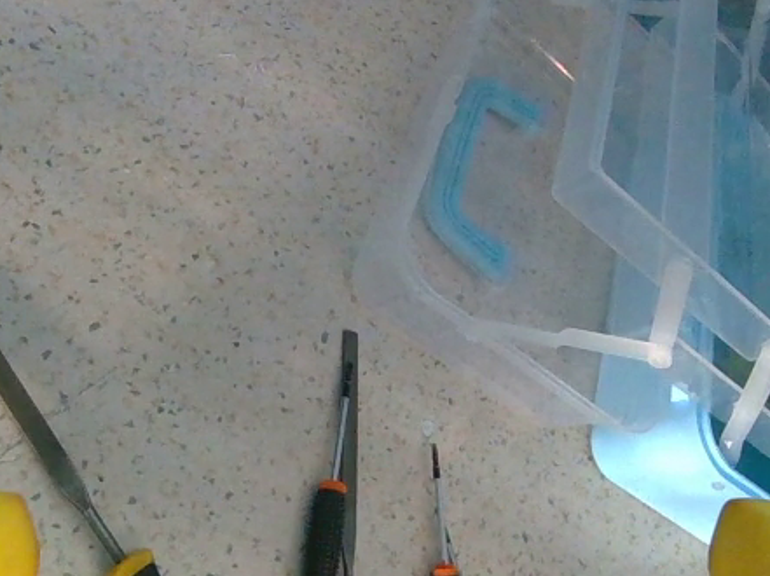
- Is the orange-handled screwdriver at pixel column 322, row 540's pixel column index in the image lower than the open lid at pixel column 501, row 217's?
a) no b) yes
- b
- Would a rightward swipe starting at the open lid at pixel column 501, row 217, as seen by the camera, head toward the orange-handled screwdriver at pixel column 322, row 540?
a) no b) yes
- a
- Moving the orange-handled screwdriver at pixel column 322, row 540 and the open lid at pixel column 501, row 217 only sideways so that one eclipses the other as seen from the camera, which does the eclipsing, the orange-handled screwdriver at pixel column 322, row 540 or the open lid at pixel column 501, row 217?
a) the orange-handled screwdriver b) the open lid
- a
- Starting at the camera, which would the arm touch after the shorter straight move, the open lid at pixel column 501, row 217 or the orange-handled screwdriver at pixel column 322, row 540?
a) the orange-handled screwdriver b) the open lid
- a
